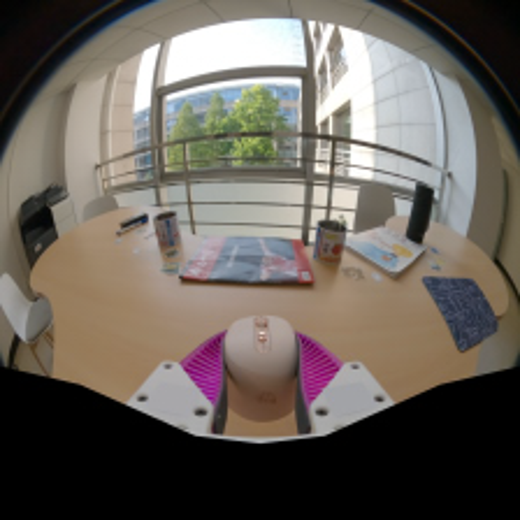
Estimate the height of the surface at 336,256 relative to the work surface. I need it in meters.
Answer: 0.017 metres
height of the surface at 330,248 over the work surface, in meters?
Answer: 0.036 metres
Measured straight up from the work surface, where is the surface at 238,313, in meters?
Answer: 0.000 metres
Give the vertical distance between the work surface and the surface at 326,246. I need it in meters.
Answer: 0.039 metres
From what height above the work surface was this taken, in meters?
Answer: 0.255 metres
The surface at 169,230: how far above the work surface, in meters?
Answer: 0.045 metres
